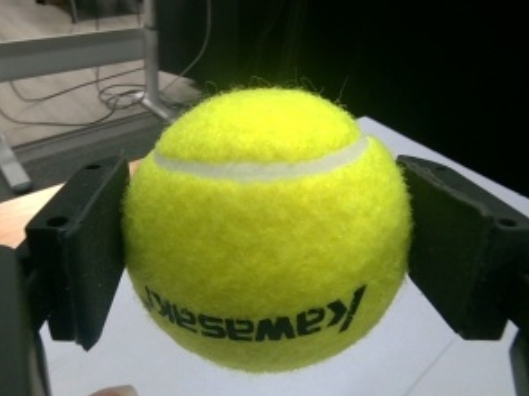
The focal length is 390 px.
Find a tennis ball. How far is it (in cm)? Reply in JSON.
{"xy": [265, 220], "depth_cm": 7.8}
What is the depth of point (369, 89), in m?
1.266
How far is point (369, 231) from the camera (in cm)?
8.4
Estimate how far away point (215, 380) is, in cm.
27.6
